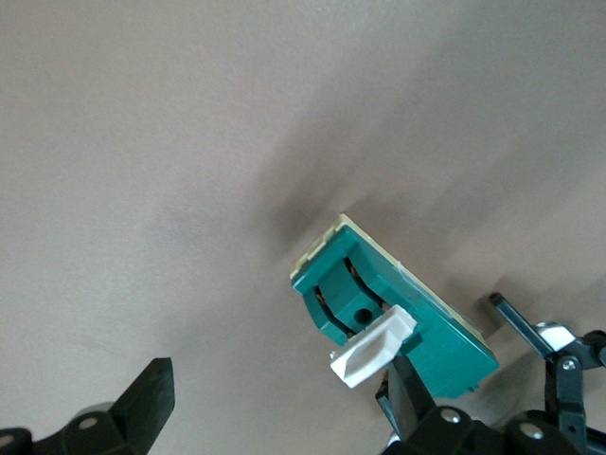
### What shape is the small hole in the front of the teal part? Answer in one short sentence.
The small hole is round.

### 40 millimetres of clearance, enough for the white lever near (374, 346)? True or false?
True.

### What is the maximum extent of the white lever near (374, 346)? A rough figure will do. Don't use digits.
Forty millimetres.

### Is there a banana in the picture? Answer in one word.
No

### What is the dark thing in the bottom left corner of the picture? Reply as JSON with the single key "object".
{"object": "black gripper finger"}

